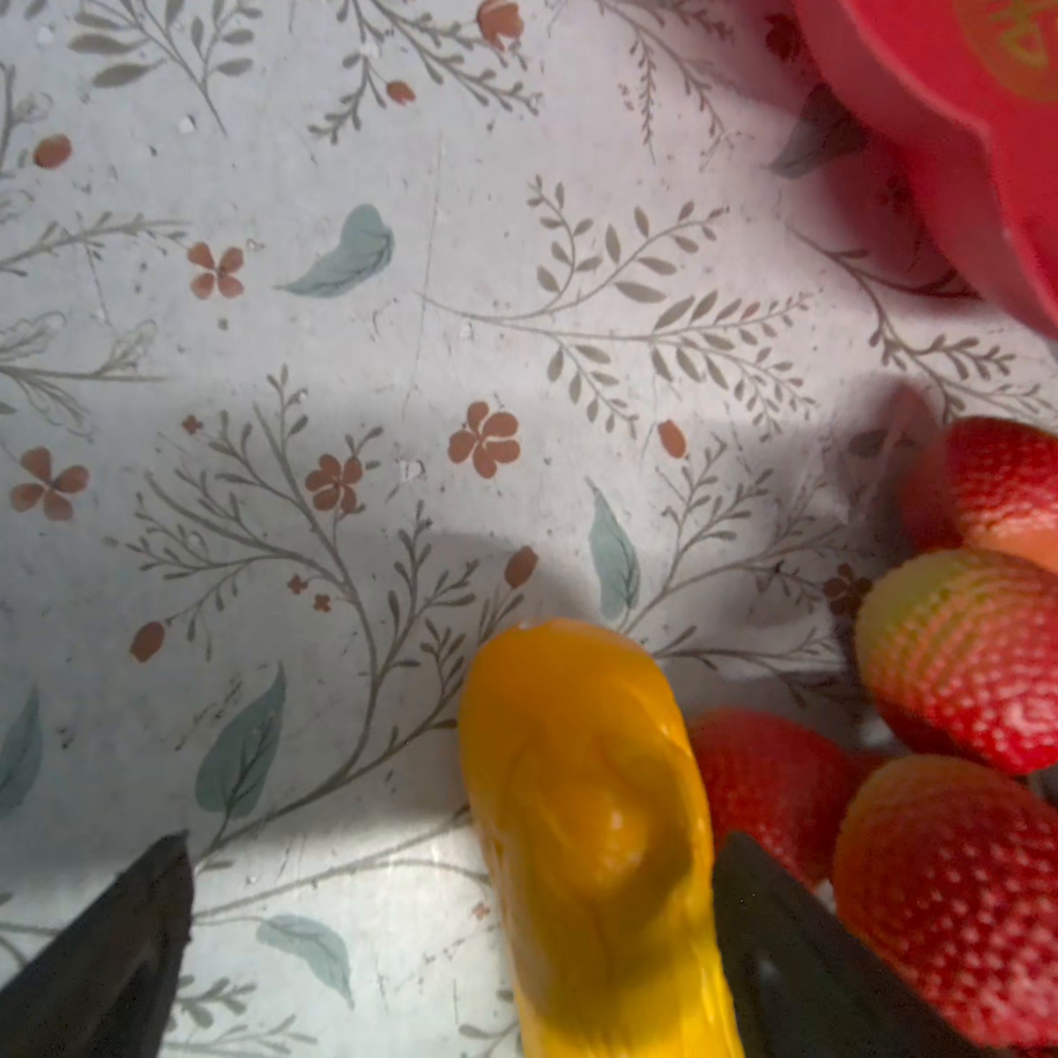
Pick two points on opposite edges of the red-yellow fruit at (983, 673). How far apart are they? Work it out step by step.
Actual span ≈ 3.3 cm
Edge pixels: (963, 754), (1014, 556)
Span in the image = √((1014 - 963)² + (754 - 556)²) = 204 px
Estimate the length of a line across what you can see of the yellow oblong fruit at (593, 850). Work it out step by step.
Actual span ≈ 3.8 cm
Edge pixels: (491, 873), (709, 825)
Span in the image = √((709 - 491)² + (873 - 825)²) = 223 px
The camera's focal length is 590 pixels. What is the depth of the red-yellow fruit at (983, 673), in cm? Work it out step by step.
Distance from the camera = focal length × actual span / span in the image = 590 × 3.3 / 204 = 9.5 cm
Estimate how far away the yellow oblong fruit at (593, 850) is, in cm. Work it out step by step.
Distance from the camera = focal length × actual span / span in the image = 590 × 3.8 / 223 = 10.1 cm
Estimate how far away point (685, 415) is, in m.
0.149
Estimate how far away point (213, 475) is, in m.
0.128
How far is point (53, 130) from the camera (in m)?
0.123
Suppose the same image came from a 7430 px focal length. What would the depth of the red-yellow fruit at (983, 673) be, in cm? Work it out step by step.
Distance from the camera = focal length × actual span / span in the image = 7430 × 3.3 / 204 = 120.2 cm
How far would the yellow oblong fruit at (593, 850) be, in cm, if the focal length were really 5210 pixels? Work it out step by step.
Distance from the camera = focal length × actual span / span in the image = 5210 × 3.8 / 223 = 88.8 cm
